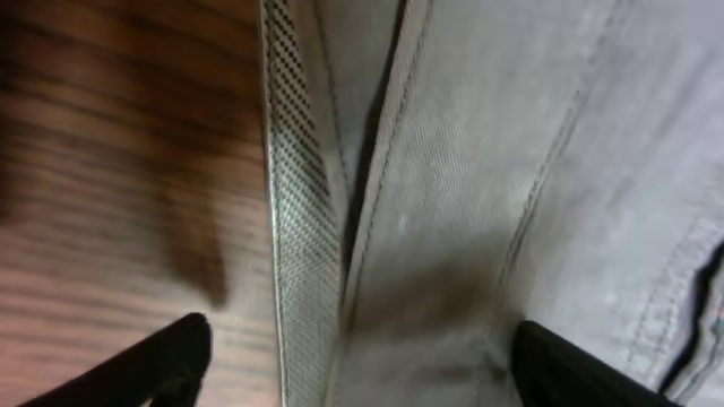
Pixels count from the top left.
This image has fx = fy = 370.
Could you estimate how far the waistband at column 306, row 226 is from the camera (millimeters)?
96 mm

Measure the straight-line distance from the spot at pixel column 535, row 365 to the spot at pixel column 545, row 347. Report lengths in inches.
0.3 in

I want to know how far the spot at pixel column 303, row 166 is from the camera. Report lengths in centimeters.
9.0 cm

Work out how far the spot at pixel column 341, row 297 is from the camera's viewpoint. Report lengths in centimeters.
10.5 cm

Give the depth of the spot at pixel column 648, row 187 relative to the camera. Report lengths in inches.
4.1 in

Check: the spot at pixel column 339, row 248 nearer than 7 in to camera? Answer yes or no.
Yes

